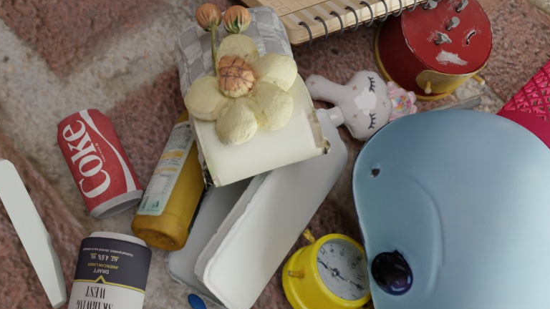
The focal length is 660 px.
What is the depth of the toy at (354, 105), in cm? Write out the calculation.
Edges: (317, 100), (412, 92)
True size ≈ 10.2 cm
Apparent size = √((412 − 317)² + (100 − 92)²) = 95 px
Distance from the camera = focal length × true size ÷ apparent size = 660 × 10.2 ÷ 95 = 70.9 cm
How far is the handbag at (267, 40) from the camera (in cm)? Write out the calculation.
Edges: (250, 8), (298, 162)
True size ≈ 14.2 cm
Apparent size = √((298 − 250)² + (162 − 8)²) = 161 px
Distance from the camera = focal length × true size ÷ apparent size = 660 × 14.2 ÷ 161 = 58.2 cm
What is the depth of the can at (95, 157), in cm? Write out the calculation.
Edges: (75, 112), (120, 212)
True size ≈ 10.3 cm
Apparent size = √((120 − 75)² + (212 − 112)²) = 110 px
Distance from the camera = focal length × true size ÷ apparent size = 660 × 10.3 ÷ 110 = 61.8 cm
